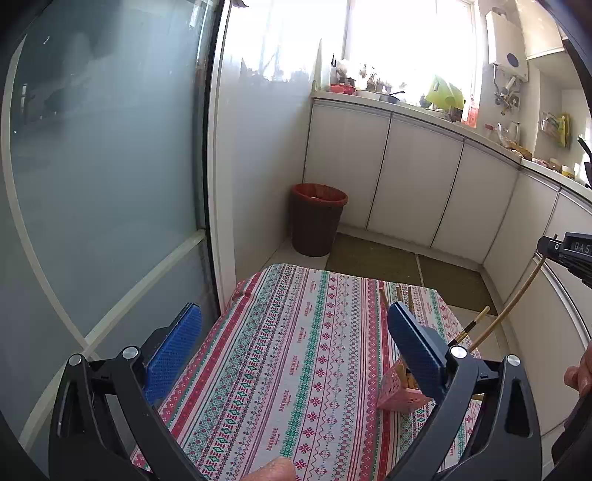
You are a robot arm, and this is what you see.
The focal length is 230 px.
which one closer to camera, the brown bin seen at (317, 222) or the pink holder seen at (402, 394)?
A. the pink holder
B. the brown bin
A

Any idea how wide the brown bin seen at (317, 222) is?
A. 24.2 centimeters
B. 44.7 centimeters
A

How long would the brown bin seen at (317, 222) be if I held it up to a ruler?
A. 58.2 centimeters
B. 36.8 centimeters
B

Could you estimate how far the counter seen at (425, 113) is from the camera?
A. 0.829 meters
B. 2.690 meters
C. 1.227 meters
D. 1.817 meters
A

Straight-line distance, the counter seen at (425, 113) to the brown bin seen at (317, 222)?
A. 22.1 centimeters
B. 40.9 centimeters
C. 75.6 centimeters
C

